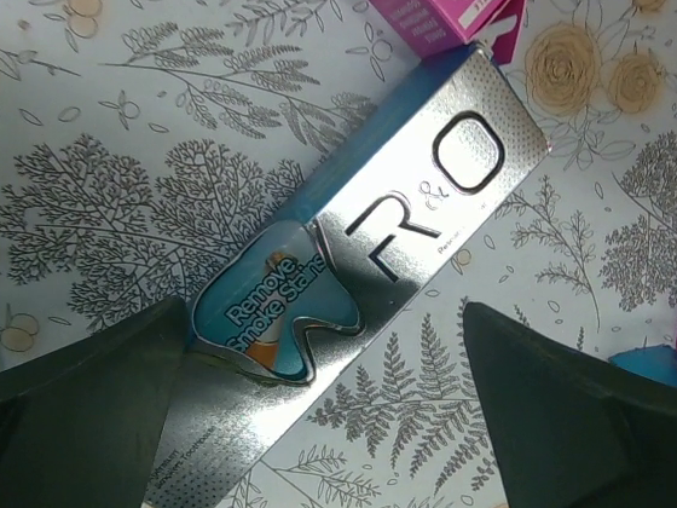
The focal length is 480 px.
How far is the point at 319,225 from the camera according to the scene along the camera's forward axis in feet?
0.502

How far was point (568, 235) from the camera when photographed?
22.8 cm

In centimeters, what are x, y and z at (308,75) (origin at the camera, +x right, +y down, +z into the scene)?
(-1.1, -6.8, 18.0)

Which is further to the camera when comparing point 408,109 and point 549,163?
point 549,163

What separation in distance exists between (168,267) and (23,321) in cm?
5.5

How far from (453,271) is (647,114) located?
0.121m

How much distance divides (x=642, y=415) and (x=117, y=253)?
0.166 metres

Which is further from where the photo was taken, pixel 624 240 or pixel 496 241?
pixel 624 240

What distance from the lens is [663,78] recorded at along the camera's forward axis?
0.225 metres

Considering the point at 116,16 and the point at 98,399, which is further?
the point at 116,16

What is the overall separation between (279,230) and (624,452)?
113mm

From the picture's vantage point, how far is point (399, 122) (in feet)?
0.516

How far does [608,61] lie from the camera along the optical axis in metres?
0.215

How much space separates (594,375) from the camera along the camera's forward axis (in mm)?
87

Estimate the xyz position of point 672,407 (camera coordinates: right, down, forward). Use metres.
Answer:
(0.048, 0.022, 0.069)

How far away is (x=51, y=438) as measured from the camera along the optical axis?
78mm

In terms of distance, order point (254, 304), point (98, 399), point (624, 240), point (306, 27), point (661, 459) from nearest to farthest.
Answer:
point (661, 459)
point (98, 399)
point (254, 304)
point (306, 27)
point (624, 240)

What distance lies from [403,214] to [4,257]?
5.53 inches

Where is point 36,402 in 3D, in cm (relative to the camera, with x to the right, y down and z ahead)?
(-4.9, 2.4, 7.4)

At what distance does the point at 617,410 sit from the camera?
2.80 inches

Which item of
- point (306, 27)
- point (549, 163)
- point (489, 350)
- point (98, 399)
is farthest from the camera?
point (549, 163)

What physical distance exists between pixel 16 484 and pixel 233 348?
3.39 inches

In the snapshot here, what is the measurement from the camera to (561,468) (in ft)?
0.289
